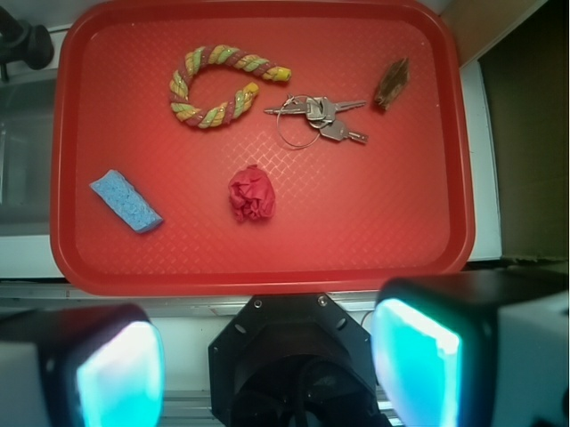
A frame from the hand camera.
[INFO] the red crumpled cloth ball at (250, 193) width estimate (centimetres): 4
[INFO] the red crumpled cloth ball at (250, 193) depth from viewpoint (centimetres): 24
